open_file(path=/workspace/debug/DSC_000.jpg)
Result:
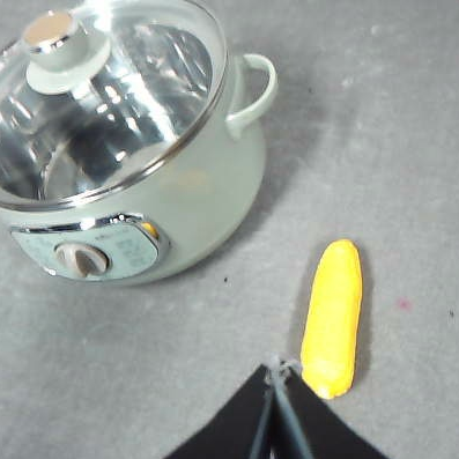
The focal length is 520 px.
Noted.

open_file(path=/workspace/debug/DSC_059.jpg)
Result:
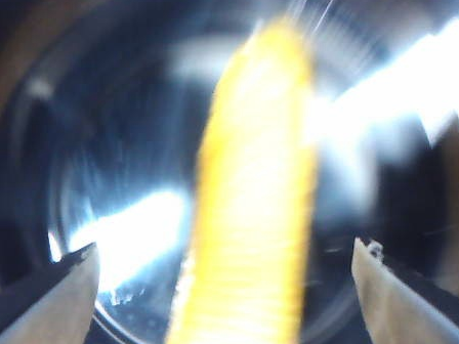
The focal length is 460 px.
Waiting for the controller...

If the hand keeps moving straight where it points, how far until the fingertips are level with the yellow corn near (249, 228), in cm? 1.2
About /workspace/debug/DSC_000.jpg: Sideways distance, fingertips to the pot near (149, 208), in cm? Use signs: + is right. -9.5
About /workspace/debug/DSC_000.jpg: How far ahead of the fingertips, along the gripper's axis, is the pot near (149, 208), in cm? 26.2
